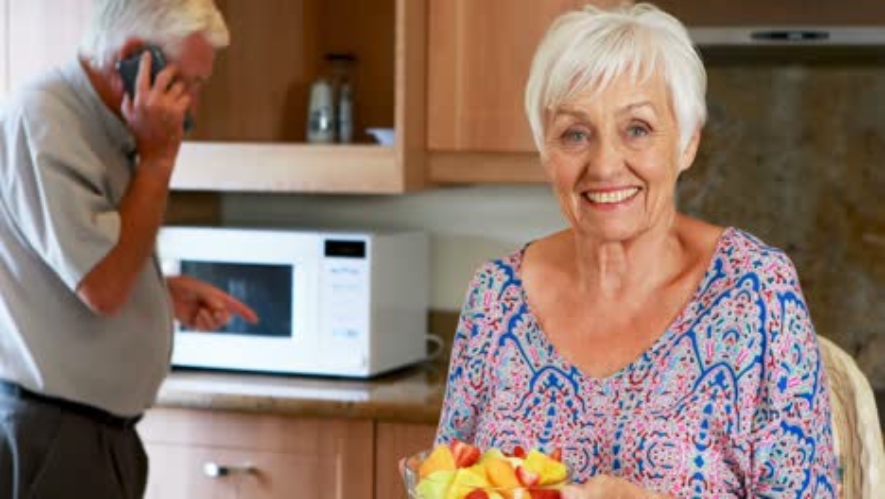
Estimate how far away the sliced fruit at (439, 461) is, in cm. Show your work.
Edges: (418, 471), (455, 460)
Actual size ≈ 4.0 cm
Apparent size = √((455 - 418)² + (471 - 460)²) = 39 px
Focal length ≈ 1880 px
Depth = focal length · actual size / apparent size = 1880 · 4.0 / 39 = 192.8 cm
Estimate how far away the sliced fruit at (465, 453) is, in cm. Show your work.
Edges: (451, 451), (481, 451)
Actual size ≈ 3.2 cm
Apparent size = 481 - 451 = 30 px
Depth = focal length · actual size / apparent size = 1880 · 3.2 / 30 = 200.5 cm
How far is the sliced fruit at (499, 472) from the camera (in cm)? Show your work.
Edges: (495, 458), (507, 489)
Actual size ≈ 3.3 cm
Apparent size = √((507 - 495)² + (489 - 458)²) = 33 px
Depth = focal length · actual size / apparent size = 1880 · 3.3 / 33 = 188.0 cm
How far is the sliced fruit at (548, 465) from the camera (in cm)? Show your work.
Edges: (524, 466), (567, 466)
Actual size ≈ 4.3 cm
Apparent size = 567 - 524 = 43 px
Depth = focal length · actual size / apparent size = 1880 · 4.3 / 43 = 188.0 cm
